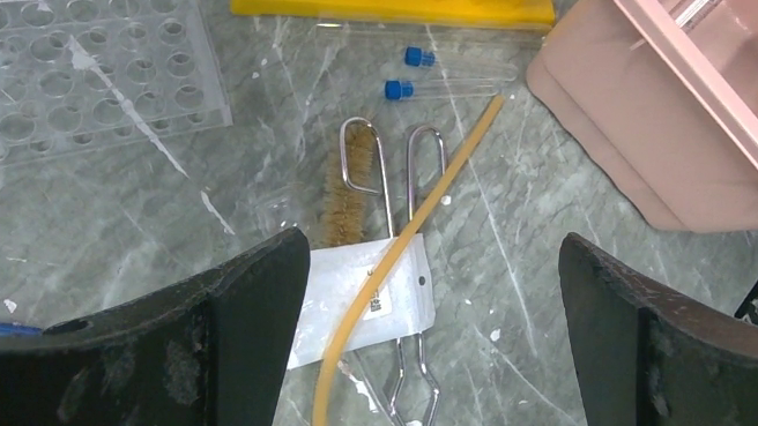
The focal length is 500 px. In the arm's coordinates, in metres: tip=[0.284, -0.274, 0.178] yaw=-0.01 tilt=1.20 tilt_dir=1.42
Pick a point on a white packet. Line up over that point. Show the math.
White packet: at (329, 291)
Going straight down, the gripper lands at: (354, 282)
Offset right in the picture ≈ -0.013 m
Offset up in the picture ≈ -0.006 m
Picture right, in the arm's axes = (cos(yaw), sin(yaw)) = (cos(-0.01), sin(-0.01)) = (1.000, -0.010)
Picture up, in the arm's axes = (-sin(yaw), cos(yaw)) = (0.010, 1.000)
Move = offset right × picture right + offset up × picture up = -0.013 × (1.000, -0.010) + (-0.006) × (0.010, 1.000) = (-0.013, -0.006) m
Goal = tip + move = (0.284, -0.274) + (-0.013, -0.006) = (0.271, -0.280) m
Distance to move = √((-0.013)² + (-0.006)²) = 0.014 m
Lined up already (within 0.02 m)? 0.014 < 0.02, so yes
